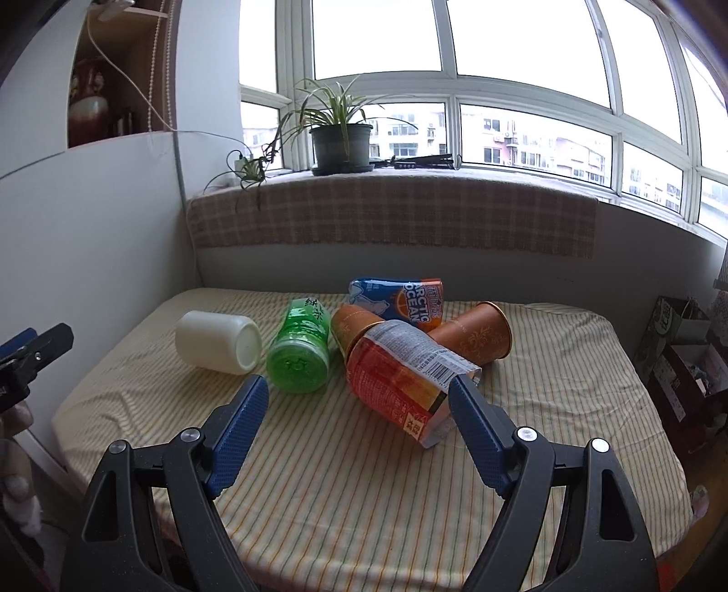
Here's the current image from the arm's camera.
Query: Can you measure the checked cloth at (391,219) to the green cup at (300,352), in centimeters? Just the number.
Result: 33.3
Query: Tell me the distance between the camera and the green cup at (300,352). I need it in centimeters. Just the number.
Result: 26.1
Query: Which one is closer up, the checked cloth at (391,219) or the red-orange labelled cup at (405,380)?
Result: red-orange labelled cup
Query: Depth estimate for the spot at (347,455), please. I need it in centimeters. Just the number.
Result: 21.8
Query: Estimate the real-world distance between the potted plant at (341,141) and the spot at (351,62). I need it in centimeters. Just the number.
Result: 83.1
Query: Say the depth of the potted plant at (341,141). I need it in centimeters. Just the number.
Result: 53.7
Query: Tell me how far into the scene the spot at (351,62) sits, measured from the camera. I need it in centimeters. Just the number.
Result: 92.1
